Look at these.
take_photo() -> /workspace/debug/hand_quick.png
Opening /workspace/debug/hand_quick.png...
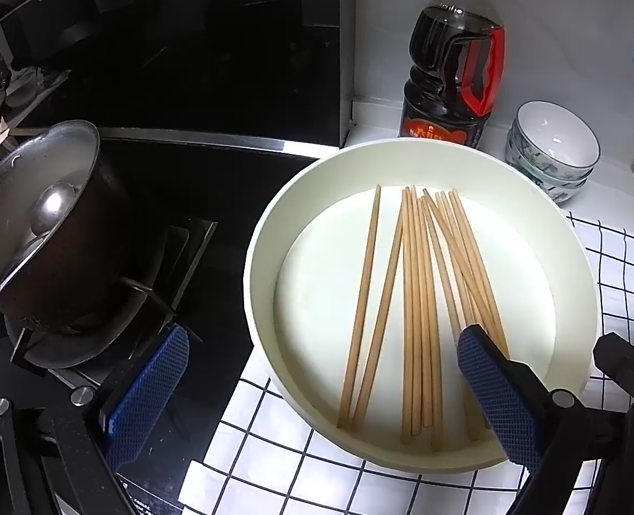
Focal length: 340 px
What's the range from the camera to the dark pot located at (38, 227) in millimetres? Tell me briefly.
About 277mm from the camera.
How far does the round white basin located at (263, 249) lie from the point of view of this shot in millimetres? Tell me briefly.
Roughly 263mm.
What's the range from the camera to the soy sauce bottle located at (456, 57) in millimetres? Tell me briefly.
About 255mm from the camera.
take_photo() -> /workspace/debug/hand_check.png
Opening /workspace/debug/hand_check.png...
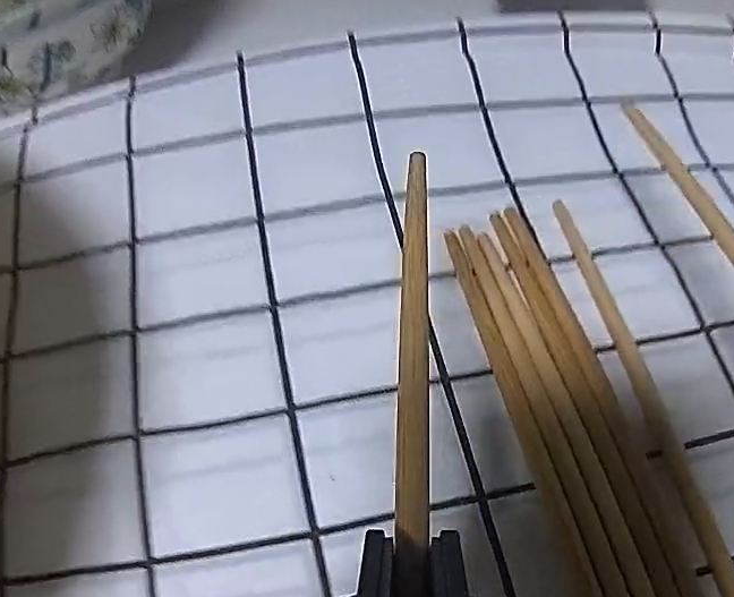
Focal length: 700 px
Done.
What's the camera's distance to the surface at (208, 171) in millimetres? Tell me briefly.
The camera is 258mm from the surface at (208, 171).
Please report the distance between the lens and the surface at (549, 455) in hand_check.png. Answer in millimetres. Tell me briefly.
It's about 192mm away.
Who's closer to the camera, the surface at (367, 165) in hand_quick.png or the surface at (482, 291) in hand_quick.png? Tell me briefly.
The surface at (482, 291) in hand_quick.png, it seems.
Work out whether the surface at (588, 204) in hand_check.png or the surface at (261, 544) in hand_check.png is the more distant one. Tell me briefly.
Looks like the surface at (588, 204) in hand_check.png.
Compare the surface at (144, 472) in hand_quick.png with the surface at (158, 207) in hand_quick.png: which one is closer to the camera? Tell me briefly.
The surface at (144, 472) in hand_quick.png is closest.
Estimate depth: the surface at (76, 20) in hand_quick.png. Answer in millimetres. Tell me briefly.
Around 306mm.
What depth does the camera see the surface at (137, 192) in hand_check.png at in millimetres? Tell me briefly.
254mm from the camera.
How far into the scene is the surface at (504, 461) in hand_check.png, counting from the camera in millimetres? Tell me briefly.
193mm or so.
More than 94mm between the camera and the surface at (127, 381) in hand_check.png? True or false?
True.
